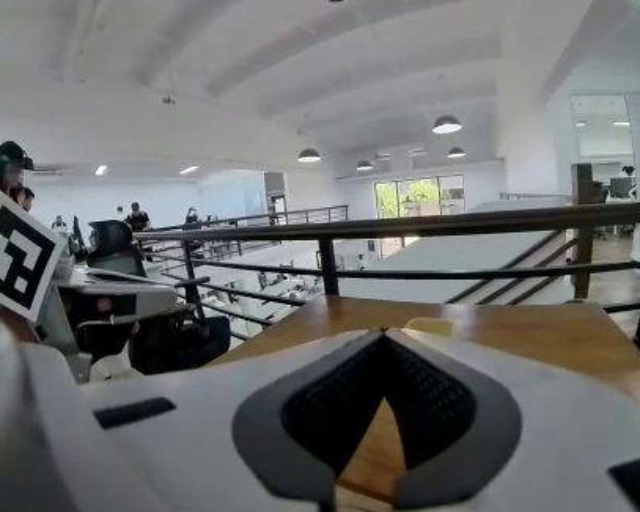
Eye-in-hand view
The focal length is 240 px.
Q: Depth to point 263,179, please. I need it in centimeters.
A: Roughly 624.7 centimeters
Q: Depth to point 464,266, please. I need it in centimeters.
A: Roughly 213.1 centimeters
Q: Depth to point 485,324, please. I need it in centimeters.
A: Roughly 55.2 centimeters
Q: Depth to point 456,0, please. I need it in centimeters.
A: Roughly 167.9 centimeters
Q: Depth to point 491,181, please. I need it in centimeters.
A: Roughly 447.6 centimeters
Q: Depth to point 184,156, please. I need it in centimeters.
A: Roughly 484.5 centimeters
